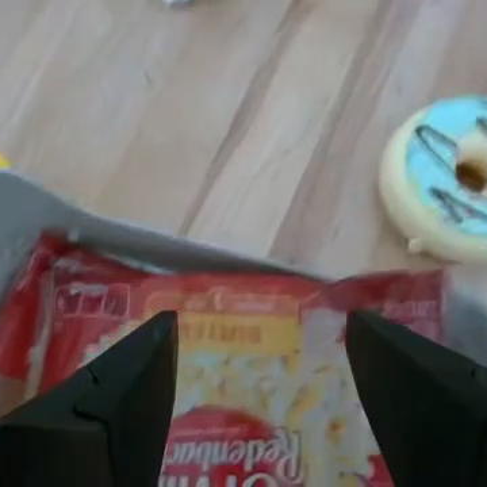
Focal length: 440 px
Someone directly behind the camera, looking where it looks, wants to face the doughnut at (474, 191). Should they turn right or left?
right
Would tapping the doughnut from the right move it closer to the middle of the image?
yes
